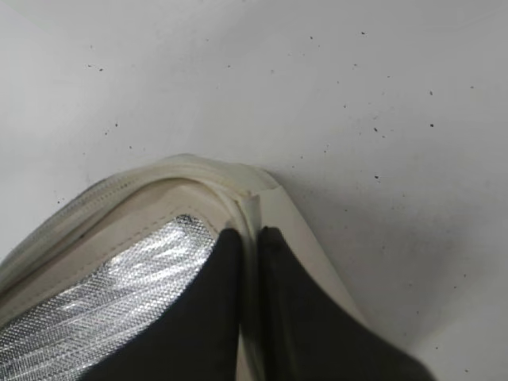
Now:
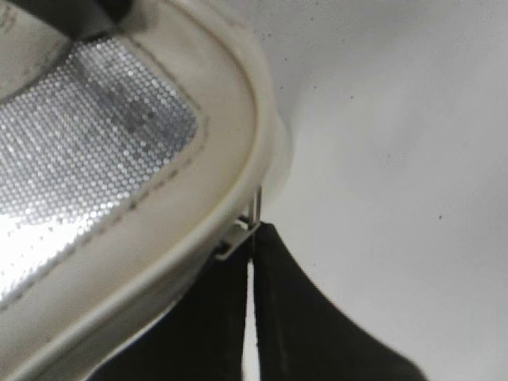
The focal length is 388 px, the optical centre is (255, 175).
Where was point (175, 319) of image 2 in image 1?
on the gripper
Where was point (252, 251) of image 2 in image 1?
on the gripper
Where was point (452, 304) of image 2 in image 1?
out of view
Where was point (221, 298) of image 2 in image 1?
on the gripper
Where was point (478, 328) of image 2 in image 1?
out of view
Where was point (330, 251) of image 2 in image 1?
out of view
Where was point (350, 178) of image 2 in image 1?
out of view
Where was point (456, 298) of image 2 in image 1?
out of view
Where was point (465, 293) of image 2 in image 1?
out of view
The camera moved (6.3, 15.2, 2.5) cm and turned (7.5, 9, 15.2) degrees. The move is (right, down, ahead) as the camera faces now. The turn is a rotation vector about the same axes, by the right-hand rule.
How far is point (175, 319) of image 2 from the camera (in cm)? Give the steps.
Same point in image 1: it moves with the camera, so can't triangulate
Depth by eye ≈ 7.2 cm
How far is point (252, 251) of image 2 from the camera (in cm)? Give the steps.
Same point in image 1: it moves with the camera, so can't triangulate
Depth by eye ≈ 10.4 cm
